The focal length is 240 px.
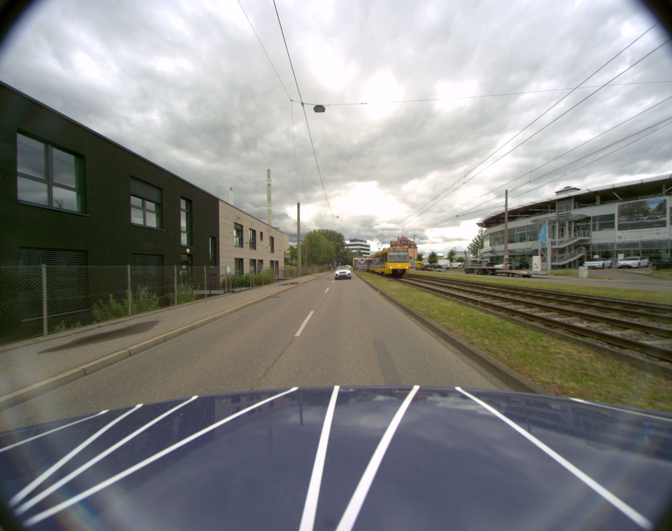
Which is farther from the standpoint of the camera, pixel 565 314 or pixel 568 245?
pixel 568 245

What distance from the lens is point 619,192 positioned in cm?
3795

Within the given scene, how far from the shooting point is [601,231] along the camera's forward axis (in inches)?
1427

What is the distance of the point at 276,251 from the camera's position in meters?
35.9

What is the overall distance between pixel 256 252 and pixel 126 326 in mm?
21298

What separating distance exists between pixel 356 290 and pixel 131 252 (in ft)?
39.9

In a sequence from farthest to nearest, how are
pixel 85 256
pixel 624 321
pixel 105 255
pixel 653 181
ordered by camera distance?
pixel 653 181
pixel 105 255
pixel 85 256
pixel 624 321

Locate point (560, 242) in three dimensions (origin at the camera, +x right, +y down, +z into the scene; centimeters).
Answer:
(3882, -438, 4112)

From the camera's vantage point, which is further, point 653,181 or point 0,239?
point 653,181

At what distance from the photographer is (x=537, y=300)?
9.89m

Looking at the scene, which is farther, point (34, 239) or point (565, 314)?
point (34, 239)

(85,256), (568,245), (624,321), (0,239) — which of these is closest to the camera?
(624,321)

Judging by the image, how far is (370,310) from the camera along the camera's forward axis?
862cm

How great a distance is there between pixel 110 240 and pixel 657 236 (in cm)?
5814

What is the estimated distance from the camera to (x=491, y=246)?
55.4 meters

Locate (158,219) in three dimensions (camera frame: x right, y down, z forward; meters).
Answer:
(-10.23, -2.79, 13.53)

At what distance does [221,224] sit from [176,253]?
608 cm

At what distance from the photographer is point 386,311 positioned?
8411 millimetres

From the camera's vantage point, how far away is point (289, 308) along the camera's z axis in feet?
31.9

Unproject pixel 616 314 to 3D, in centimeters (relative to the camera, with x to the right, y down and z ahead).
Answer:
(824, 137, 696)

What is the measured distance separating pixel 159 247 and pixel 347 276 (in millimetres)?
18529

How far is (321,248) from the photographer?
57052mm

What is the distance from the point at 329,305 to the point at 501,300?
7163 millimetres
